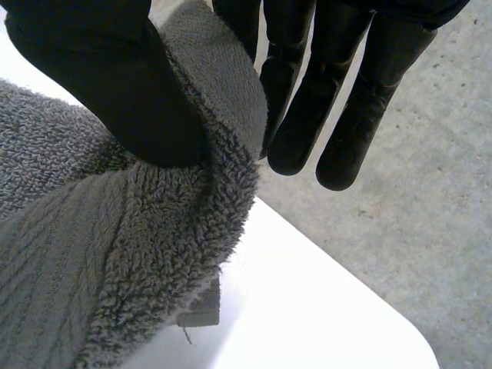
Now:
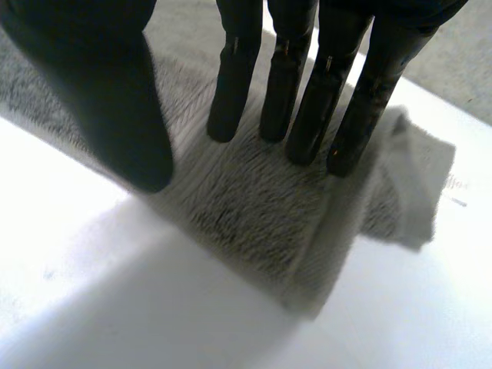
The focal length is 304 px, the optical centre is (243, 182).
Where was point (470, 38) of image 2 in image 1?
[324, 192]
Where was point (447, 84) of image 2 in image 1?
[309, 224]
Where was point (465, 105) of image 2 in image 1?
[322, 244]
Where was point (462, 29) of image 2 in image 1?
[318, 184]
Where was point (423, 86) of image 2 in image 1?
[291, 222]
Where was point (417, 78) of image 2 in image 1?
[287, 215]
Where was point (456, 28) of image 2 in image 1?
[314, 182]
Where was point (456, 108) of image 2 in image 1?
[315, 246]
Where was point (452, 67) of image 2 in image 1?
[312, 211]
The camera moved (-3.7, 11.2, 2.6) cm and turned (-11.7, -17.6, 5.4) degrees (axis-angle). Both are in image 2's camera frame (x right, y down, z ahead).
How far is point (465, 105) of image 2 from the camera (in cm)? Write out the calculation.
Match in image 1: (322, 244)
Lens distortion: small
Corrected for the turn = (322, 244) rotated by (11.7, 17.6, -5.4) degrees = (435, 172)
Disparity in y = 172 − 105 = 67 px
Pixels from centre = 172 − 182 = -10 px
Depth = (focal length × move down − pixels from centre × move ahead) / disparity = (304 × 11.2 − (-10) × 2.6) / 67 = (3404.8 − (-26)) / 67 = 3430.8 / 67 = 51.2 cm
